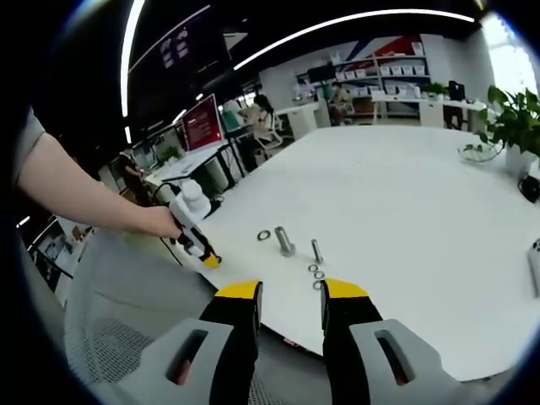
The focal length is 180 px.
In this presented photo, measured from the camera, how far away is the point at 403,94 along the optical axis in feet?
6.965

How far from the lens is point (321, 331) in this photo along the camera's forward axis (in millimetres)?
211

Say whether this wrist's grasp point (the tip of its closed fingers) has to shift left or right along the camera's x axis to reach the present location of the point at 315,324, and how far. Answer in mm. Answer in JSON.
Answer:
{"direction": "right", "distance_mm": 37}

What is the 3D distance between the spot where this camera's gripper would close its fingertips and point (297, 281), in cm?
19.5

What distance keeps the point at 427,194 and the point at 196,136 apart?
1029mm

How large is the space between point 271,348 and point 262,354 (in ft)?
0.059

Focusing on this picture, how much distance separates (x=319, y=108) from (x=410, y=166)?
3.741 metres

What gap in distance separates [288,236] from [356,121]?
4.619 metres

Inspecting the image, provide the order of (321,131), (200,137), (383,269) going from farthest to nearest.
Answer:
(321,131) → (200,137) → (383,269)

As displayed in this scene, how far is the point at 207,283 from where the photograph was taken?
1.170 feet

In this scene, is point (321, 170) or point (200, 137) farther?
point (200, 137)

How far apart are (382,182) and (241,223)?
430mm

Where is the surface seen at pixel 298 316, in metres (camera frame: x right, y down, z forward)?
(0.023, 0.182, 0.243)

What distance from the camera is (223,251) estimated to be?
0.434 metres

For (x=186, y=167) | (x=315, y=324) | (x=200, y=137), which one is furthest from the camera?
(x=200, y=137)

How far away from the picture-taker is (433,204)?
1.058 ft

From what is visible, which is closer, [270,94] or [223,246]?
[223,246]

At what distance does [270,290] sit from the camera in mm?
300

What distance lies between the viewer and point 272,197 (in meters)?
0.586

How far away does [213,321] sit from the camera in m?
0.063

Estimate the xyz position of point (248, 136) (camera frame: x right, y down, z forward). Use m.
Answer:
(-0.577, -1.083, 2.736)

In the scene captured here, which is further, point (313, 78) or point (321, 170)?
point (313, 78)

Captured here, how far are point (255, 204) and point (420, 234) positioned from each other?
1.569 feet

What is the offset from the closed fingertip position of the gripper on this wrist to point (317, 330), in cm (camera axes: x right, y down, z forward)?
(3.9, 13.5, 8.6)

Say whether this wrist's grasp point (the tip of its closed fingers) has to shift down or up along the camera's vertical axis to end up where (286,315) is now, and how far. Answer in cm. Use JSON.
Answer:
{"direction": "down", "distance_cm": 12.9}

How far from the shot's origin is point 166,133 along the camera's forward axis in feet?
14.089

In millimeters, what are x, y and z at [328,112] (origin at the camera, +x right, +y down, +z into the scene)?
(1005, -2031, 3586)
